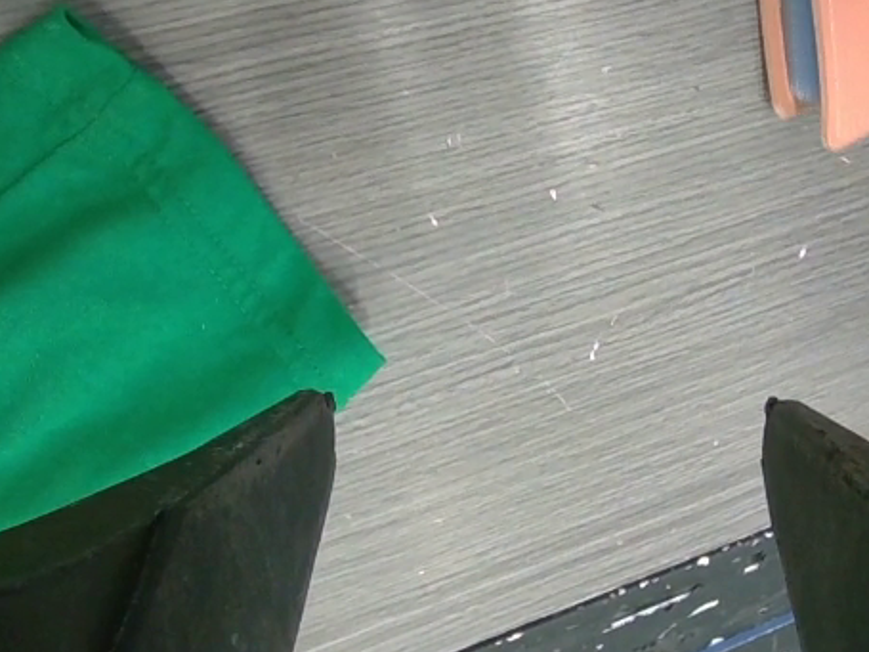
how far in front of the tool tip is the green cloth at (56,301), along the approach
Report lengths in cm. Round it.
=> around 4 cm
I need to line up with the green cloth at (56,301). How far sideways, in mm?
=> 111 mm left
